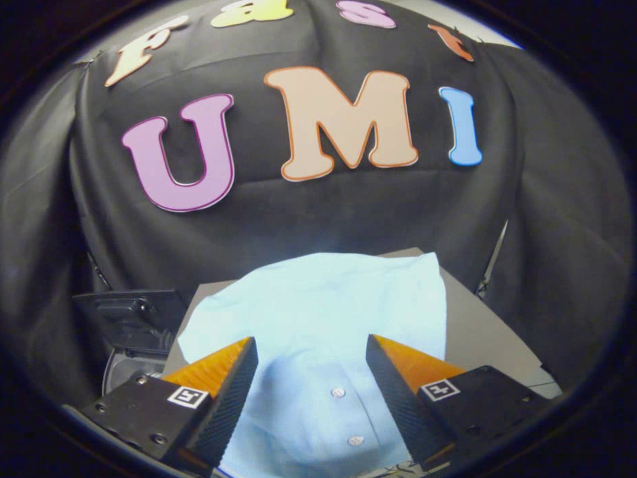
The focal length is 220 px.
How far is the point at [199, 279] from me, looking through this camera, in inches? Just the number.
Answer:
21.7
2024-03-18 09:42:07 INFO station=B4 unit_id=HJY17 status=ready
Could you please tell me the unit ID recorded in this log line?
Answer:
The unit ID is HJY17.
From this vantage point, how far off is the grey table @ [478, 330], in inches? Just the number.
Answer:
6.6
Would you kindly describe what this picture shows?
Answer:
A wide-angle view shows two black and orange gripper fingers over a light blue buttoned cloth on a grey surface, with colourful letters on a black curtain behind.
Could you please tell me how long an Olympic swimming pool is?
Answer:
An Olympic swimming pool is 50 metres long.
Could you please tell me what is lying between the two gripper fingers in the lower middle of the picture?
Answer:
It is a piece of light blue fabric with buttons, which looks like a garment.
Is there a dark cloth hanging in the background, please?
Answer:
Yes, there is.
